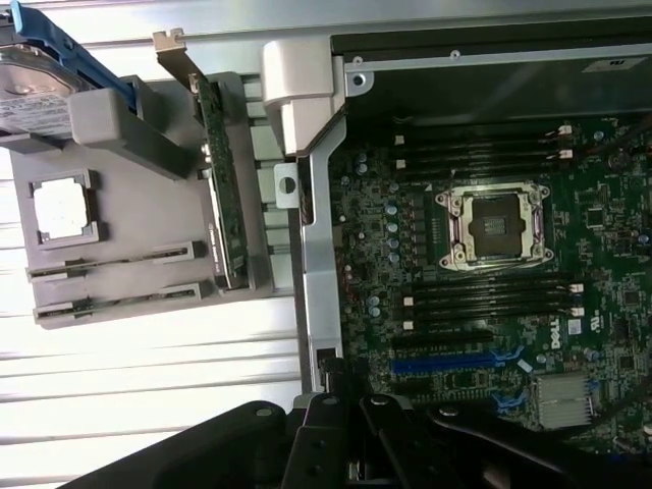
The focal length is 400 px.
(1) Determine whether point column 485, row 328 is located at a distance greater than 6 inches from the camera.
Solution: Yes.
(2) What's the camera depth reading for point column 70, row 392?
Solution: 14.7 inches.
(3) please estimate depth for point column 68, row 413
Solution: 14.7 inches.
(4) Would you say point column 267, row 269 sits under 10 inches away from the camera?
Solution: No.
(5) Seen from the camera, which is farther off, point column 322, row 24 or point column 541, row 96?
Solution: Point column 322, row 24.
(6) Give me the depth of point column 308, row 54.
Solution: 7.9 inches.
